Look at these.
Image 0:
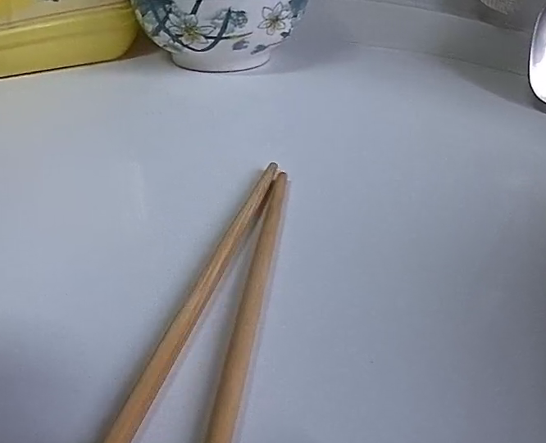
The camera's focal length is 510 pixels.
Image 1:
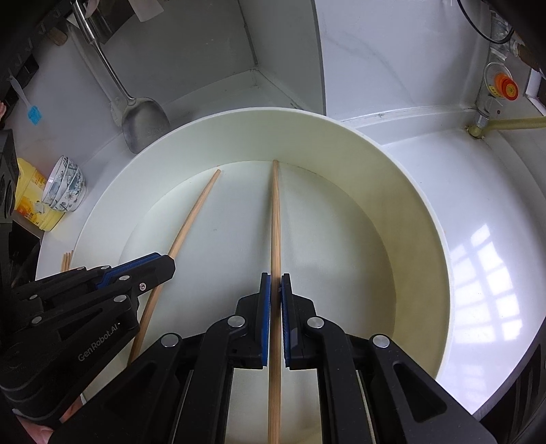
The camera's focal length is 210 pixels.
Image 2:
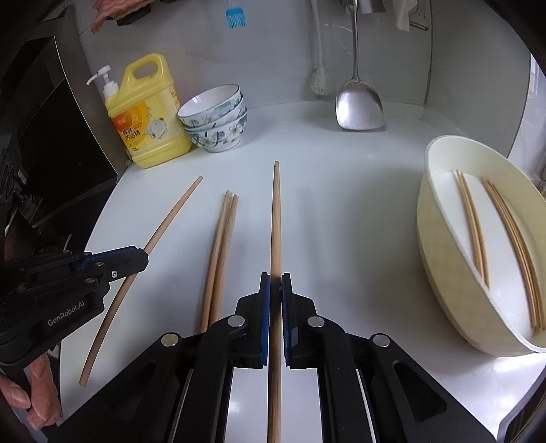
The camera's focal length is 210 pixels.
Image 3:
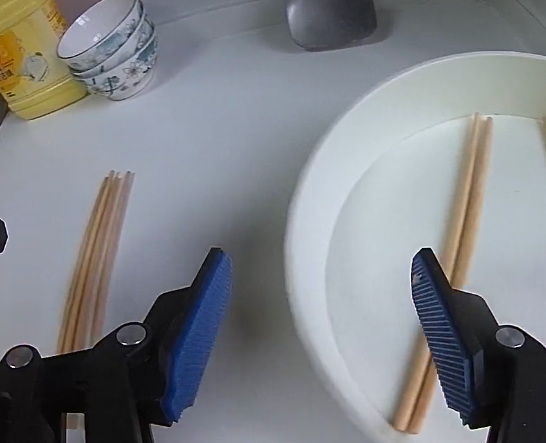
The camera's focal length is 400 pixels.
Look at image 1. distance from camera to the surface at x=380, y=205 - 136 millimeters.
